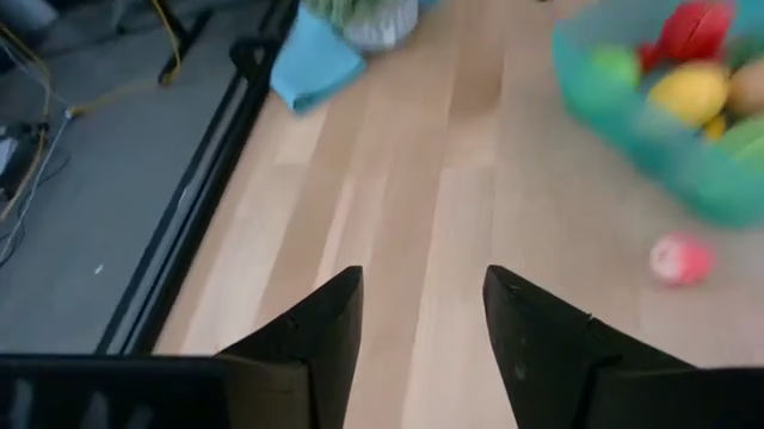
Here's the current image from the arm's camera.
For the jaws to point directly at the yellow lemon at x=690, y=91, the camera frame direction is up.
The approach depth from the fingertips to the small pink-red produce ball is about 10.6 centimetres.
Measured against the claw, the yellow lemon at x=690, y=91 lies right.
With respect to the fingers, the small pink-red produce ball is located on the right.
The remaining forward travel before the fingers are even with the teal container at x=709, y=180 is 12.4 centimetres.
Relative to the gripper, the teal container is on the right.
